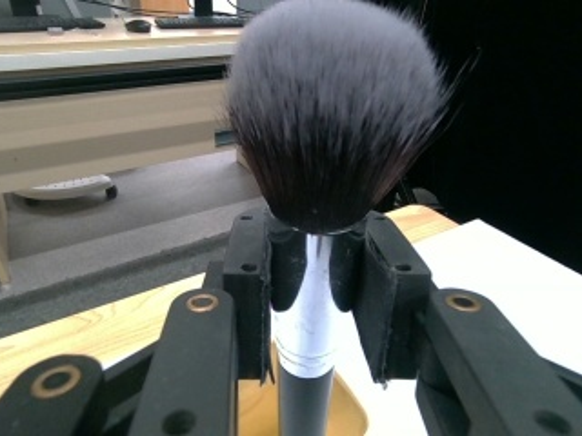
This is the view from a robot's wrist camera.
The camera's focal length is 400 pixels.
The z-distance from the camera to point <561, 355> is 375 mm.
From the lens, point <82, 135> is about 1199 mm away.
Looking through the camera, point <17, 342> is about 368 mm away.
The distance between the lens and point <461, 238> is 532 mm.
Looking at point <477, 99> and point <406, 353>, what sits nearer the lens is point <406, 353>.
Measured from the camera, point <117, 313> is 408 mm away.
